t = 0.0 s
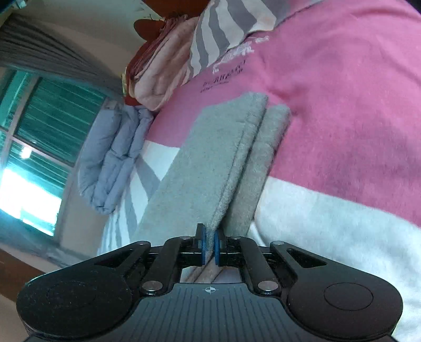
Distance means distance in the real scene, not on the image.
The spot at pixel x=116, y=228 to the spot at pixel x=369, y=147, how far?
26.9 inches
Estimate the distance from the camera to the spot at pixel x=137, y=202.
16.9 inches
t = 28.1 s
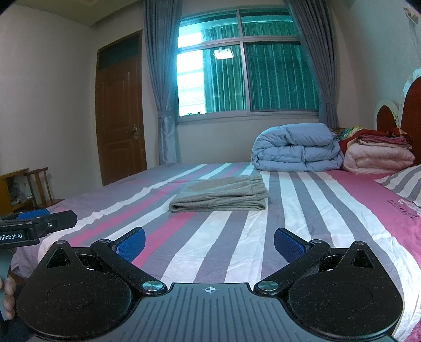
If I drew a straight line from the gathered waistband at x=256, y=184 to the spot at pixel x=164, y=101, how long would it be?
66.3 inches
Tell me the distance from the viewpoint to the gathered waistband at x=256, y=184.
22.4 inches
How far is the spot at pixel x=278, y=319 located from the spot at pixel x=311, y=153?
42.1 inches
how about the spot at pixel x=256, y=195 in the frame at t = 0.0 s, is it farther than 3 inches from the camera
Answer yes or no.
Yes
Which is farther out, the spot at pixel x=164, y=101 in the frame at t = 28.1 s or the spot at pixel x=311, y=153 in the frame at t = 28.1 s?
The spot at pixel x=164, y=101 in the frame at t = 28.1 s
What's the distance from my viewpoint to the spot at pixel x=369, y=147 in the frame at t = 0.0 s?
3.0 inches
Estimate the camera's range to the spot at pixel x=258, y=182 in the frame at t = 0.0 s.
5.2 inches
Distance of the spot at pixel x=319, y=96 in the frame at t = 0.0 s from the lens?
4.6 inches
